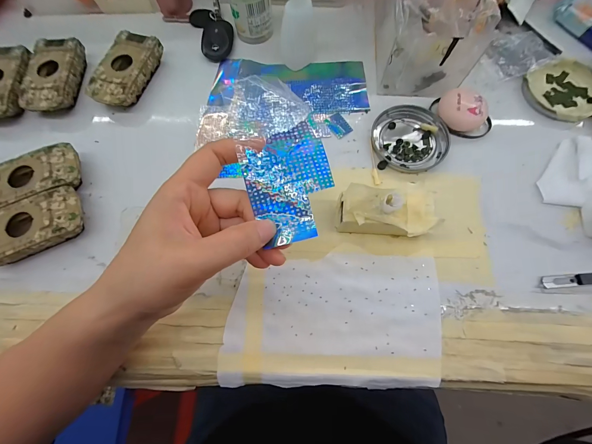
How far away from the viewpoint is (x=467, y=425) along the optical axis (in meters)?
0.85

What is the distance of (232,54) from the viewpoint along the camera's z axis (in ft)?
1.10

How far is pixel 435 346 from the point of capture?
0.23 m

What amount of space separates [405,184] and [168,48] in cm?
32.8

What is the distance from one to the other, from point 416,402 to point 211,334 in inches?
12.01

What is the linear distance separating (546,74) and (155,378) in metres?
0.52

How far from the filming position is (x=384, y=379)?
8.65 inches

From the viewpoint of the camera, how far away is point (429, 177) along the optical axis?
276mm

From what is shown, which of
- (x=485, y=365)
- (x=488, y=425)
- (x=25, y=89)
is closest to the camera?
(x=485, y=365)

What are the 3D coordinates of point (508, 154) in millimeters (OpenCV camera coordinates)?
(223, -71, 283)

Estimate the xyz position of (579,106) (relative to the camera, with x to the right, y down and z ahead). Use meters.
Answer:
(0.314, -0.128, 0.298)

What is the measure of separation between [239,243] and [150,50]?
29.6 cm

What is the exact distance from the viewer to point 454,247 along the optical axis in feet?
0.83

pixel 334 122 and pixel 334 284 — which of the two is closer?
pixel 334 284

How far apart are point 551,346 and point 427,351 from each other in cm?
10.0

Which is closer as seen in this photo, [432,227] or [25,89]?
[432,227]

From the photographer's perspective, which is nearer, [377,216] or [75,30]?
[377,216]

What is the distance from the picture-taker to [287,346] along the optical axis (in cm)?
23.1

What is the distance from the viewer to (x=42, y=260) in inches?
10.26

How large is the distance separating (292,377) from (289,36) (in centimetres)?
34.2

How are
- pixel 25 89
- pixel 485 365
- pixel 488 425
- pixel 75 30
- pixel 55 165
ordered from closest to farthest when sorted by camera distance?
1. pixel 485 365
2. pixel 55 165
3. pixel 25 89
4. pixel 75 30
5. pixel 488 425

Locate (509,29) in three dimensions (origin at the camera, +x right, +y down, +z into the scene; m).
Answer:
(0.263, -0.238, 0.333)

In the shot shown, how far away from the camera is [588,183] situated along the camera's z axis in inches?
10.23
